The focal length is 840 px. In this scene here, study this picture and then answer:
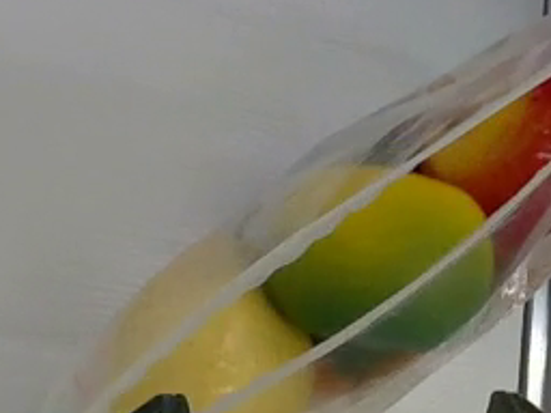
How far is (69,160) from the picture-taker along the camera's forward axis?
45.9 cm

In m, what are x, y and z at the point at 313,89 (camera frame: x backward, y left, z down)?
(-0.510, -0.023, -0.068)

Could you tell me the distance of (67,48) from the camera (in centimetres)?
48.3

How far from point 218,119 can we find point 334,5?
11.2cm

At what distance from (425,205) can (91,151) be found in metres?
0.248

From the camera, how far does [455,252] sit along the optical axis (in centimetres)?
25.7

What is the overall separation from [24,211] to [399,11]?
0.864 ft

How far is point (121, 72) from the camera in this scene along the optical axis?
48.5cm

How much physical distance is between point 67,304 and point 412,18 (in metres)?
0.281

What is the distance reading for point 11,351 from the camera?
415 millimetres

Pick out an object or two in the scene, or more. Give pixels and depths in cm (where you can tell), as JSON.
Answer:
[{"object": "green-yellow fruit", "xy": [386, 257], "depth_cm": 25.9}, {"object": "yellow lemon", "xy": [209, 364], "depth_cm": 27.0}, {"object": "red apple", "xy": [513, 145]}]

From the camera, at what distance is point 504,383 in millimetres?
470

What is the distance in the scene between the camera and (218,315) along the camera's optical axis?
27.4cm

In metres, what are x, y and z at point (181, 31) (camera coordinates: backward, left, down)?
(-0.504, 0.053, -0.100)

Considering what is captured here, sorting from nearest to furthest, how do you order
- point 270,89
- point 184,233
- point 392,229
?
point 392,229, point 184,233, point 270,89

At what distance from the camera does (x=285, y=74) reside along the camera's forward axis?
0.509 m

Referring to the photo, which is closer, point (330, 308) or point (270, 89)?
point (330, 308)
